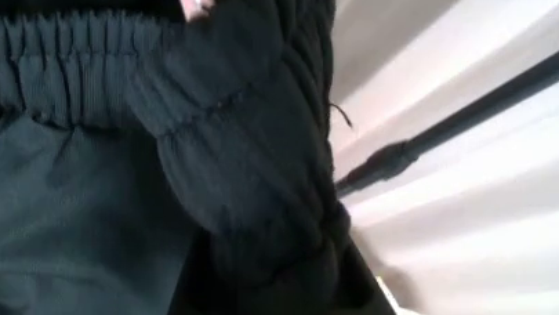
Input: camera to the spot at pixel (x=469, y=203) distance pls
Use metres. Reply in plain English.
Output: Relative to the camera, the spot at pixel (x=469, y=203) sits at a depth of 0.909 m.
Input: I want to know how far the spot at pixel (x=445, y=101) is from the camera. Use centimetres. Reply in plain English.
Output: The camera is separated from the spot at pixel (x=445, y=101) by 74.2 cm.
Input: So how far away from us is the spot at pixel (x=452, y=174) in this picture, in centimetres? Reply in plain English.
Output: From where the picture was taken, the spot at pixel (x=452, y=174) is about 86.6 cm away.
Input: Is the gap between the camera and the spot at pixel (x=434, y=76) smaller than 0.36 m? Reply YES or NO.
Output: NO
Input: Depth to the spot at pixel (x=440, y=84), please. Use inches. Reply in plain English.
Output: The spot at pixel (x=440, y=84) appears at a camera distance of 28.1 in.
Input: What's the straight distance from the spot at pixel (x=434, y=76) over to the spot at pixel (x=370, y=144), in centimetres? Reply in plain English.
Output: The distance separating the spot at pixel (x=434, y=76) and the spot at pixel (x=370, y=144) is roughly 23.1 cm.
